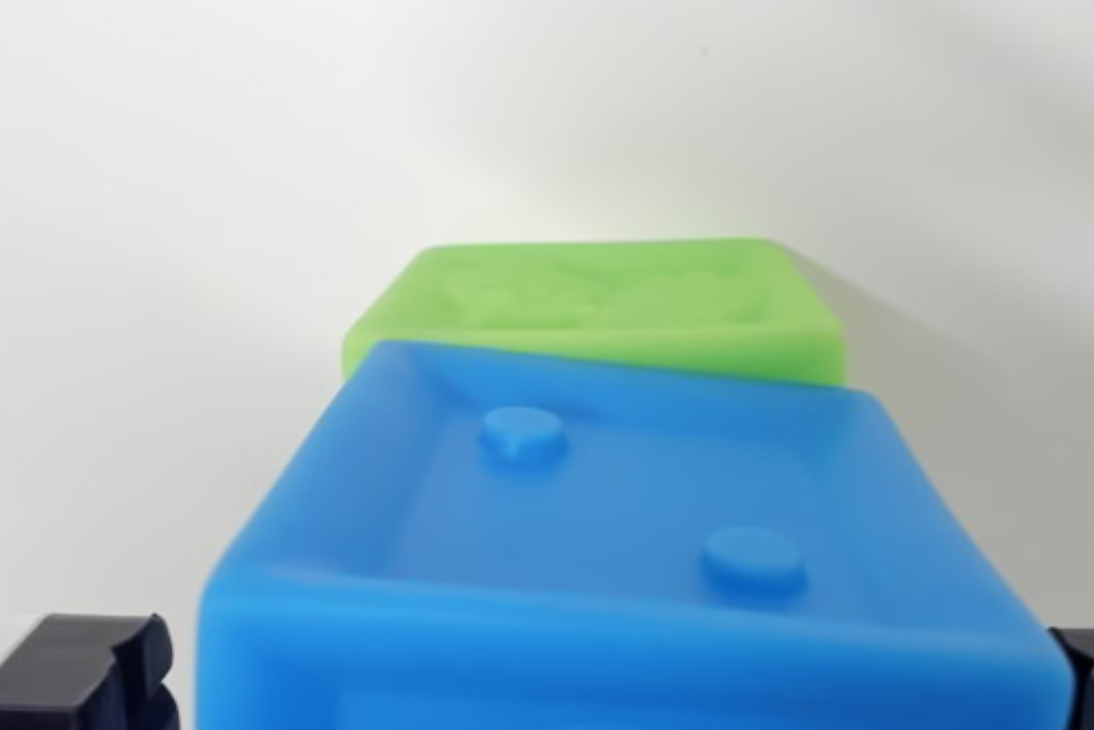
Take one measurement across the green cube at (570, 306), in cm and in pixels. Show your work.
Actual size ≈ 5.3 cm
Edge pixels: (374, 302), (831, 313)
Size in pixels = sqrt((831 - 374)^2 + (313 - 302)^2) = 457 px
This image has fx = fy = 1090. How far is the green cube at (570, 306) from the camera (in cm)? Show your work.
Depth = focal length * actual size / size in pixels = 1090 * 5.3 / 457 = 12.6 cm
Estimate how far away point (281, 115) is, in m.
0.157
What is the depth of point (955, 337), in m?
0.167
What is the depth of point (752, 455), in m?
0.097
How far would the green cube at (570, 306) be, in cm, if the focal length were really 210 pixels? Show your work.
Depth = focal length * actual size / size in pixels = 210 * 5.3 / 457 = 2.4 cm
